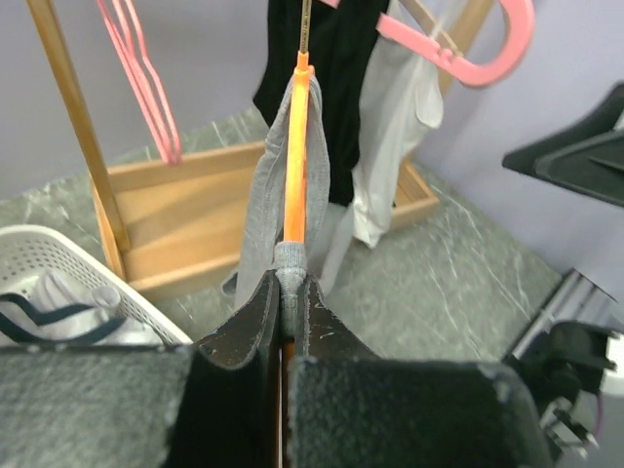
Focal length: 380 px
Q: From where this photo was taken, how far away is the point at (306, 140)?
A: The point at (306, 140) is at a depth of 0.158 metres.
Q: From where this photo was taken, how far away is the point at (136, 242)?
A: The point at (136, 242) is at a depth of 0.602 metres.
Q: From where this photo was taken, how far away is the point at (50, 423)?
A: The point at (50, 423) is at a depth of 0.030 metres.
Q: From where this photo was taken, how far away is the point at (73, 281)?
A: The point at (73, 281) is at a depth of 0.479 metres.
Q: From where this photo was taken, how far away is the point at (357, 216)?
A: The point at (357, 216) is at a depth of 0.626 metres.
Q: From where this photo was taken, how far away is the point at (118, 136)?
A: The point at (118, 136) is at a depth of 0.682 metres.
